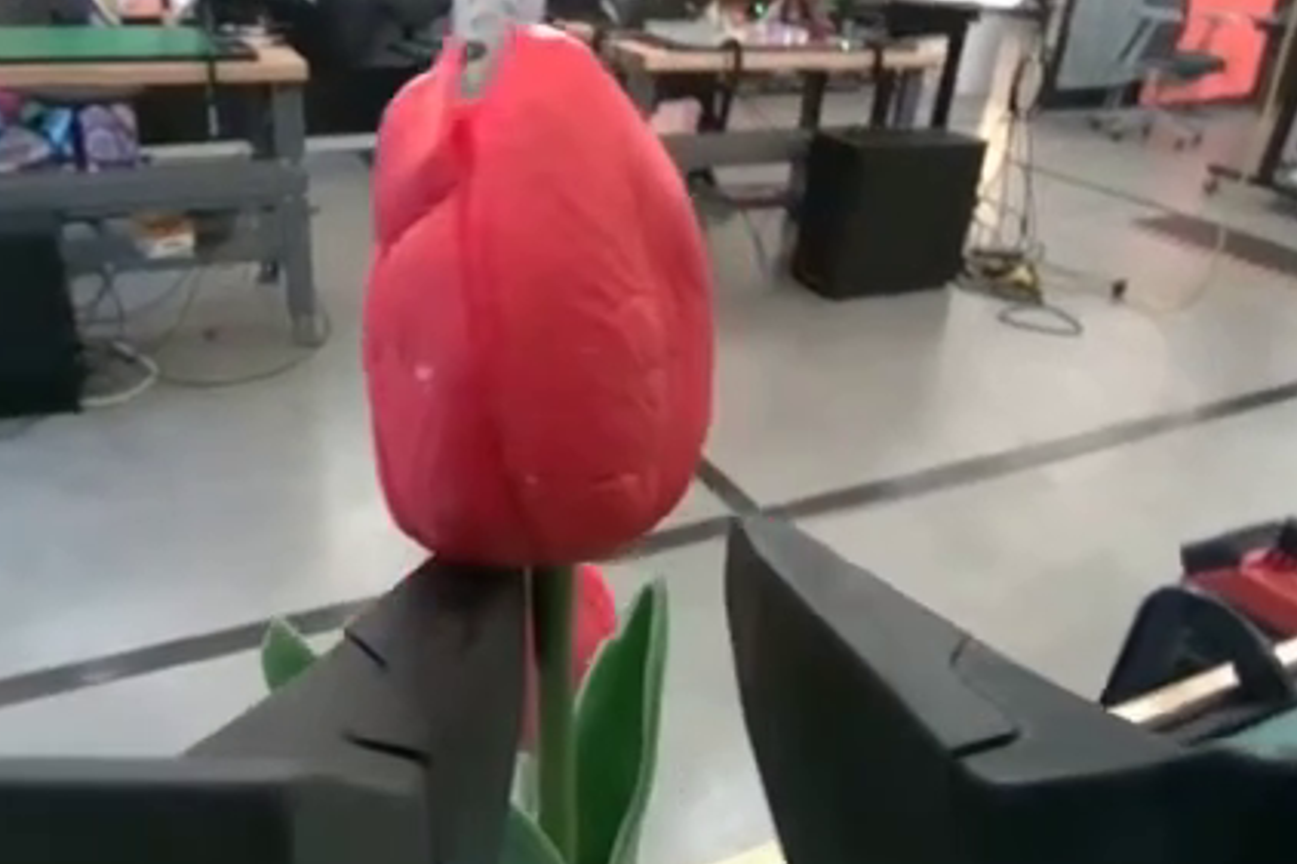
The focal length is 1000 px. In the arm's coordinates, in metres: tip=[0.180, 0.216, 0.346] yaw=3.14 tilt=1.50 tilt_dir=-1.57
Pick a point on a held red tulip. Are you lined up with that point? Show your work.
Held red tulip: at (539, 305)
Spot straight below the gripper: (639, 563)
Offset right in the image ≈ -0.012 m
Offset up in the image ≈ -0.013 m (measured in the arm's xy plane; from this camera angle, the point appears above the landing spot)
Image right, in the arm's axes = (cos(yaw), sin(yaw)) = (cos(3.14), sin(3.14)) = (-1.000, 0.002)
Image up, in the arm's axes = (-sin(yaw), cos(yaw)) = (-0.002, -1.000)
Move = offset right * image right + offset up * image up = -0.012 * (-1.000, 0.002) + (-0.013) * (-0.002, -1.000) = (0.012, 0.013) m
Target = tip + move = (0.180, 0.216) + (0.012, 0.013) = (0.192, 0.229) m
Length of the move = sqrt(0.012^2 + 0.013^2) = 0.018 m
Lined up (within 0.02 m)? 0.018 < 0.02, so yes
